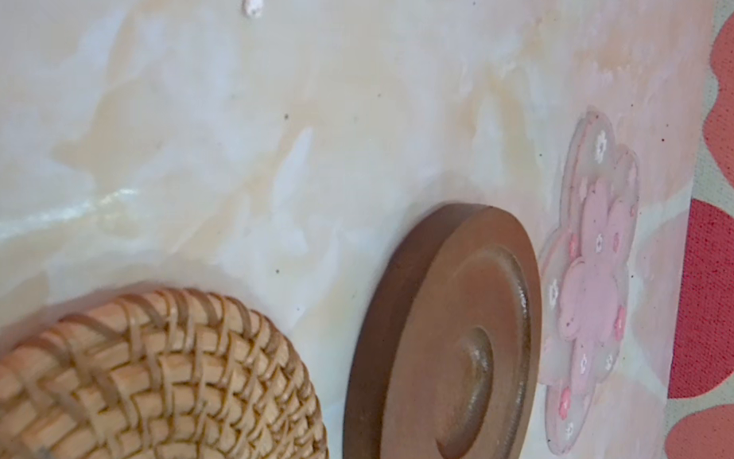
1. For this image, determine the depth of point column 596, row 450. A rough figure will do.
around 0.37 m
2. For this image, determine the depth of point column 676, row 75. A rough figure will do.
around 0.42 m
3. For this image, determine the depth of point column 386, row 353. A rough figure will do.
around 0.14 m
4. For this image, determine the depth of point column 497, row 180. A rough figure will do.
around 0.21 m
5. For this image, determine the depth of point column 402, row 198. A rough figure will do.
around 0.16 m
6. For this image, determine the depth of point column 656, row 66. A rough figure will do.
around 0.38 m
